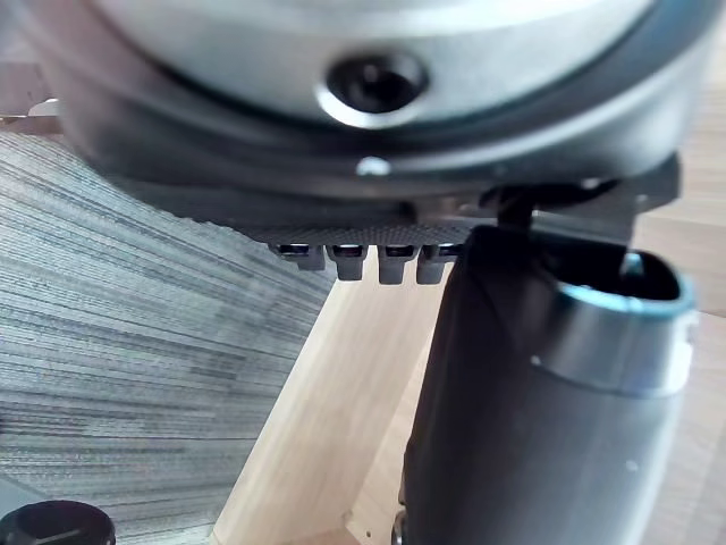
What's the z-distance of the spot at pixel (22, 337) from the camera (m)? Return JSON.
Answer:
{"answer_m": 0.434}
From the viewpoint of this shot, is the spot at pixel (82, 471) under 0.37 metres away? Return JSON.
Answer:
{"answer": false}
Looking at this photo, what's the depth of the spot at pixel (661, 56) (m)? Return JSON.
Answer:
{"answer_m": 0.041}
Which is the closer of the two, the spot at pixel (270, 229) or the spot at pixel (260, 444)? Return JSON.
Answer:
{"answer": "spot at pixel (270, 229)"}
